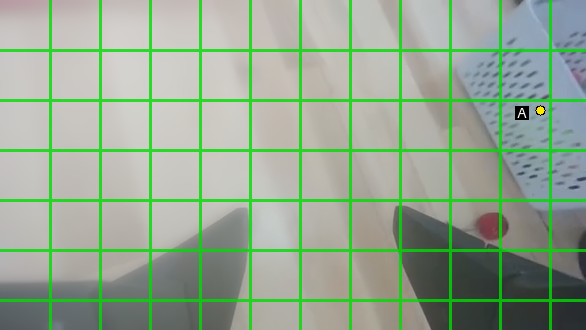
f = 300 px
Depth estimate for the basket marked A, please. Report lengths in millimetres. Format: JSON {"value_mm": 257}
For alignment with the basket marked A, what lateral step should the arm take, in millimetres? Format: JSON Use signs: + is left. {"left_mm": -203}
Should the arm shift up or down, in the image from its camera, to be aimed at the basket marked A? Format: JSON {"value": "up"}
